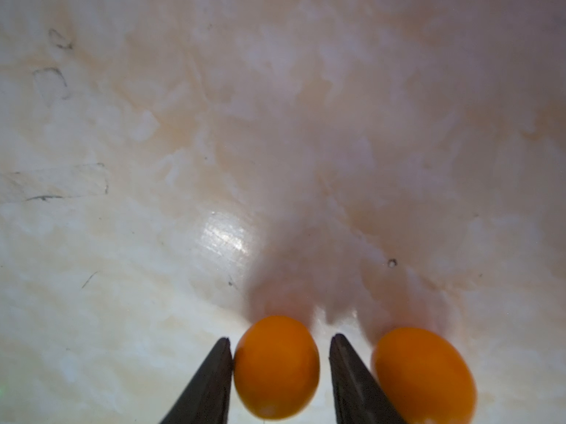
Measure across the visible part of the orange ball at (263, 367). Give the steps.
Actual size ≈ 2.9 cm
Edges: (234, 367), (319, 367)
Size in the image = 319 - 234 = 85 px
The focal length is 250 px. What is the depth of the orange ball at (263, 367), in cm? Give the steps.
Depth = focal length * actual size / size in the image = 250 * 2.9 / 85 = 8.5 cm
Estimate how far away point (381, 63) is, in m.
0.078
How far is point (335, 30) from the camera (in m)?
0.077
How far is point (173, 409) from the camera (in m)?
0.063
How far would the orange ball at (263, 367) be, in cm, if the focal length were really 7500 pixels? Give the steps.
Depth = focal length * actual size / size in the image = 7500 * 2.9 / 85 = 255.9 cm
